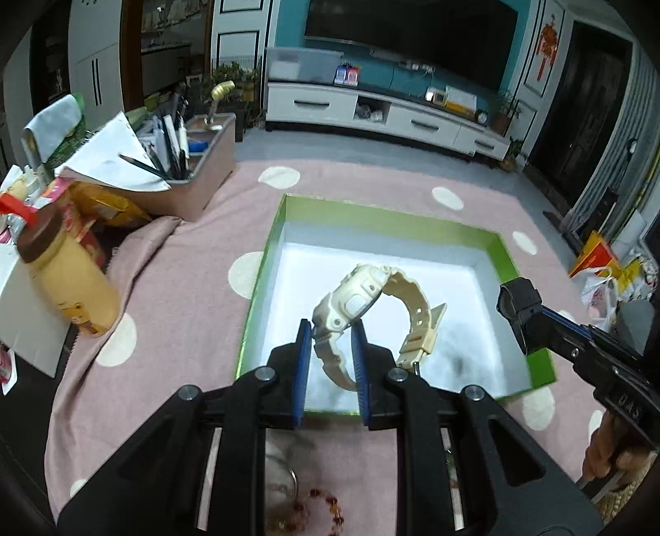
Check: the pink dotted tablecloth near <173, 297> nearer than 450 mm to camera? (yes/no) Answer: yes
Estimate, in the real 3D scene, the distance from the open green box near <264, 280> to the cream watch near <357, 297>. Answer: 116 mm
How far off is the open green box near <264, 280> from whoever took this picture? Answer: 202 mm
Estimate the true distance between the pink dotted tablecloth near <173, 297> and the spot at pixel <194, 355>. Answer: 73 mm
